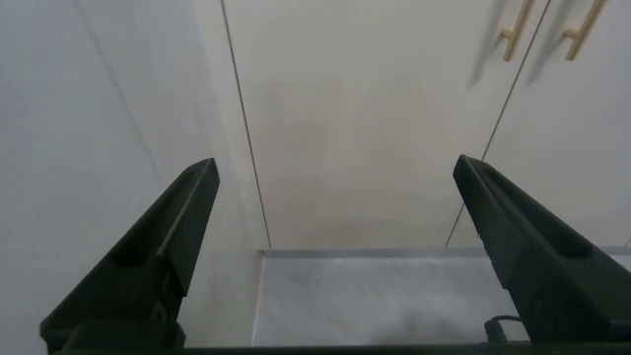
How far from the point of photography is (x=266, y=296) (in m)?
0.702

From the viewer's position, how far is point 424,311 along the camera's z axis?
2.272 ft

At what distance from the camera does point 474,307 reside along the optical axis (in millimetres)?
696

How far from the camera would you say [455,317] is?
68.4 cm

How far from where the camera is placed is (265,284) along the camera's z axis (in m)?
0.718
